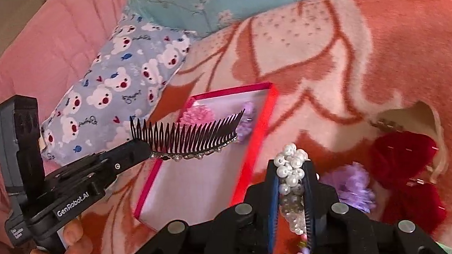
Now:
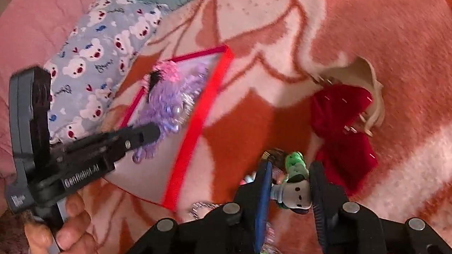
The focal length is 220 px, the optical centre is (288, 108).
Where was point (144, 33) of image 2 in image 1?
[173, 62]
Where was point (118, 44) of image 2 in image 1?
[146, 73]
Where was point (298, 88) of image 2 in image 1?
[354, 131]
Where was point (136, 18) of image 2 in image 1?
[164, 45]
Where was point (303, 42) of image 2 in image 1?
[353, 79]
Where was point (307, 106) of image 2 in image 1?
[365, 151]
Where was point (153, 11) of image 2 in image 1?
[181, 39]
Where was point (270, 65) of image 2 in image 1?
[320, 104]
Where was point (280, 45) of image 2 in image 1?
[329, 81]
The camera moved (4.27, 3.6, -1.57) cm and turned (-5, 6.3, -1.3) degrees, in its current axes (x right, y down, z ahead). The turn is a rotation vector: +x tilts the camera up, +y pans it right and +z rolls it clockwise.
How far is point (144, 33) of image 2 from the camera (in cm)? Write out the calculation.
In image 1: (173, 62)
Lens distortion: too large to triangulate
Estimated depth ≈ 54.8 cm
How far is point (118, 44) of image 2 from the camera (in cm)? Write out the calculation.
In image 1: (146, 73)
Lens distortion: too large to triangulate
Estimated depth ≈ 47.0 cm
